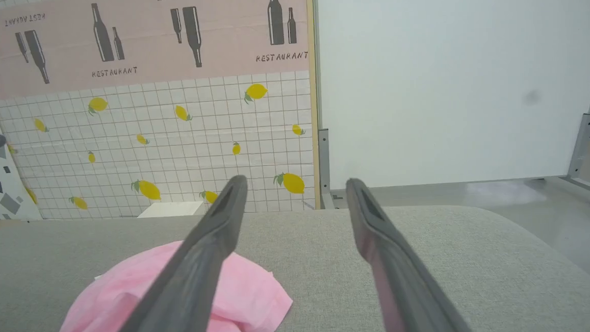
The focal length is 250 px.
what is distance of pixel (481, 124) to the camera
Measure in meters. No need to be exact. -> Estimated at 1.05 meters.
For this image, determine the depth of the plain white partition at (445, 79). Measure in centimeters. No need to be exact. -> Around 99 centimeters.
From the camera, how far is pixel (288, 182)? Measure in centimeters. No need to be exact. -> I'd say 97 centimeters.
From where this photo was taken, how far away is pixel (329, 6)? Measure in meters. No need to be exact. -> Roughly 0.91 meters.
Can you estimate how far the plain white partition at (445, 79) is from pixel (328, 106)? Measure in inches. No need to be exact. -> approx 18 inches
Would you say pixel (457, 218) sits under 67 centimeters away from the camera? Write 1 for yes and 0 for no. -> 1
